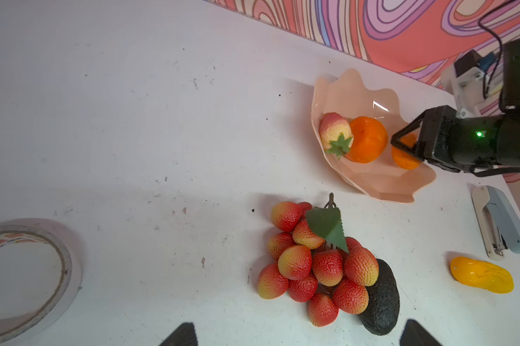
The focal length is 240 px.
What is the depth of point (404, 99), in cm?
61.5
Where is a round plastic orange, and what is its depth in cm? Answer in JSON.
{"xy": [369, 133], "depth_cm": 38.2}
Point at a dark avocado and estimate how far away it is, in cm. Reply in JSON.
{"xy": [379, 316], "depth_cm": 29.1}
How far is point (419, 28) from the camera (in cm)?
59.7
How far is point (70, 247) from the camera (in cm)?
22.9
